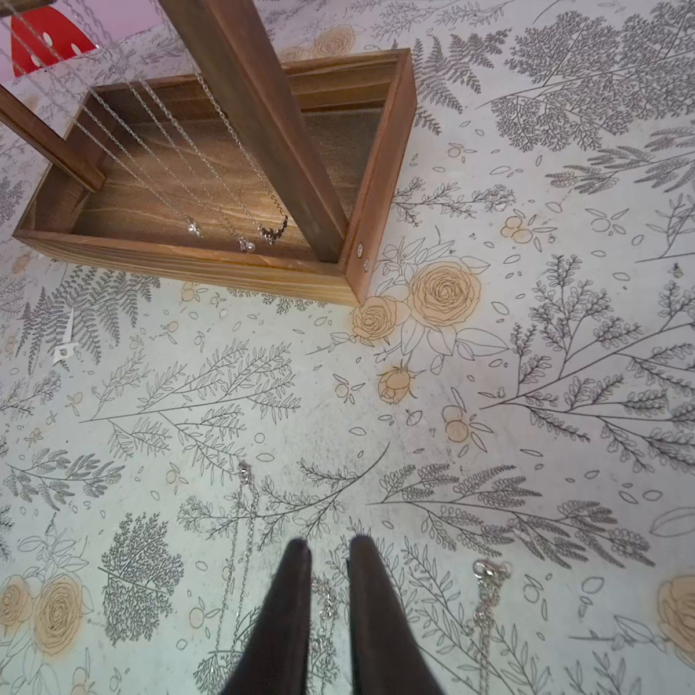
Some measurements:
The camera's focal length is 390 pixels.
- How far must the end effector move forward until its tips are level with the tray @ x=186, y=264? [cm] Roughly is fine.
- 18 centimeters.
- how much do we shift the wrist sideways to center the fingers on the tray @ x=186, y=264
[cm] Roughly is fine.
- 9 centimeters left.
